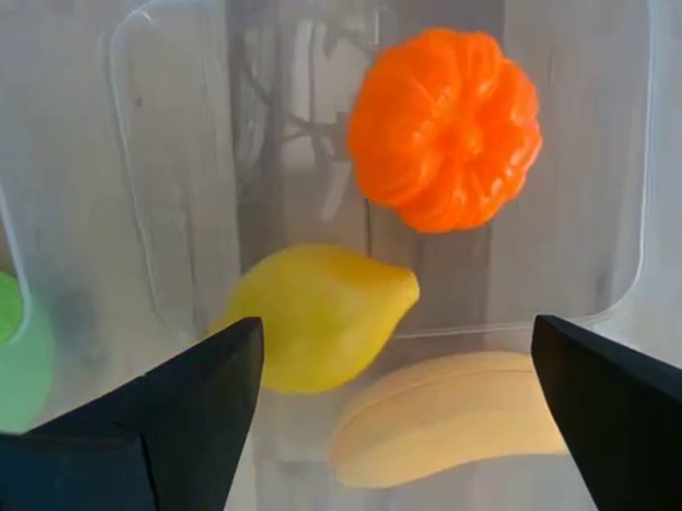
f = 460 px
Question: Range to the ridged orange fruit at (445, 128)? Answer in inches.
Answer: 4.7 inches

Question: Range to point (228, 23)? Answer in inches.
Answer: 5.9 inches

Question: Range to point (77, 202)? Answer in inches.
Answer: 6.5 inches

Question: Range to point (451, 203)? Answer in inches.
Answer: 4.8 inches

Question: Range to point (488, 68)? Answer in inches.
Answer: 4.5 inches

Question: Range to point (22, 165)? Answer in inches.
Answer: 6.4 inches

